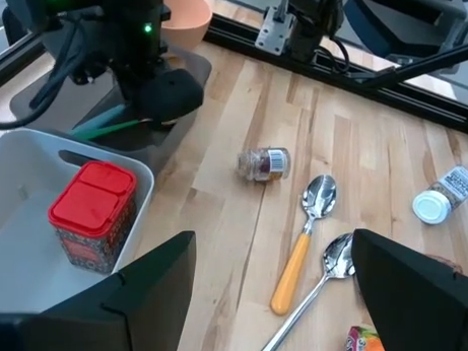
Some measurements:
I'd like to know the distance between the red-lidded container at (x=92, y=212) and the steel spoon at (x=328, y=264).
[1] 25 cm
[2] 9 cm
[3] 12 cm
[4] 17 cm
[1]
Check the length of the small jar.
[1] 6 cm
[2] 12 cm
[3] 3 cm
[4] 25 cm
[1]
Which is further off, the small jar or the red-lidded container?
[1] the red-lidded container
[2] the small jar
[2]
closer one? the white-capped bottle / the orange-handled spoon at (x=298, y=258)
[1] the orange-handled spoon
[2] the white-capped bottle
[1]
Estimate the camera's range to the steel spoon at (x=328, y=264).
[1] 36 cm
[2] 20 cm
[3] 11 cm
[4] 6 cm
[1]
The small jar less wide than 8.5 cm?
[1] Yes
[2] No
[1]
